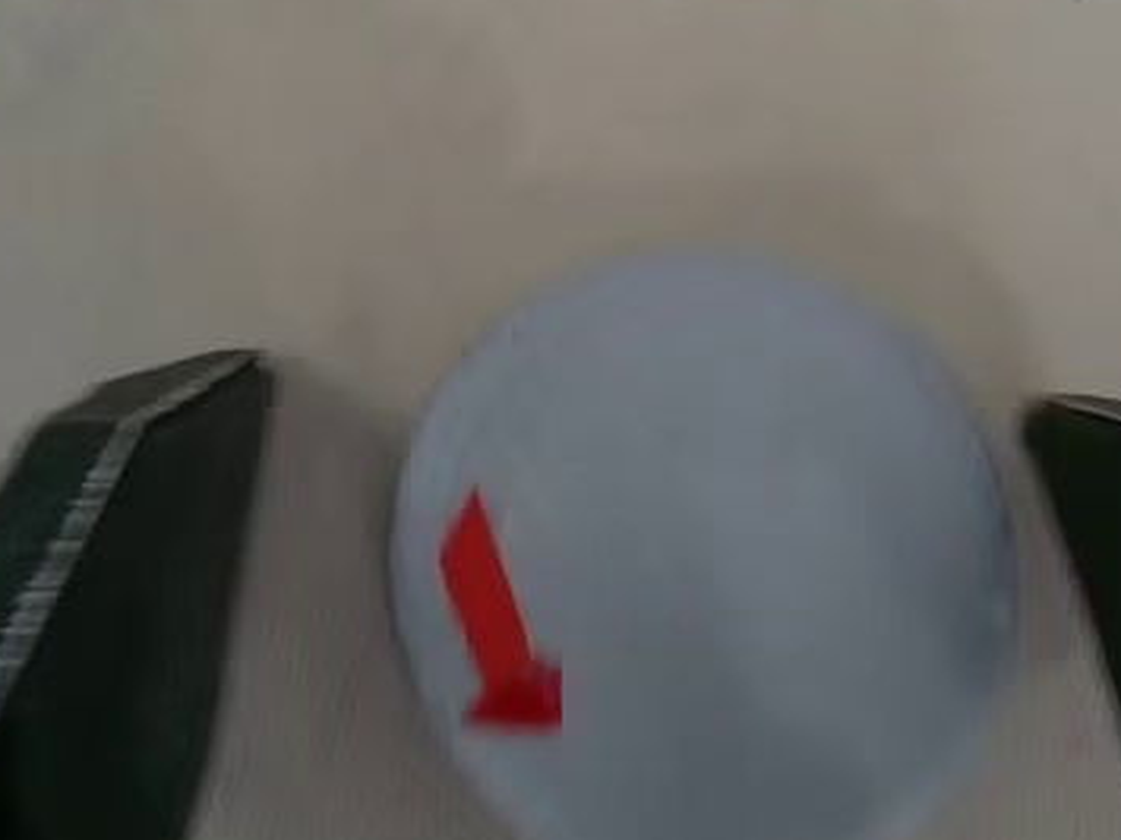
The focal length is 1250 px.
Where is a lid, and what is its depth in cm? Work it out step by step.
Pixel: (705, 563)
Opposite edges: (428, 706), (979, 431)
Apparent size = sqrt((979 - 428)^2 + (706 - 431)^2) = 616 px
Real size: about 4.8 cm
Distance = focal length * real size / apparent size = 1250 * 4.8 / 616 = 9.7 cm
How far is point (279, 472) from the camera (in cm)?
10.4
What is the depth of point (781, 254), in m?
0.11
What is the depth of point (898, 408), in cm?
9.5
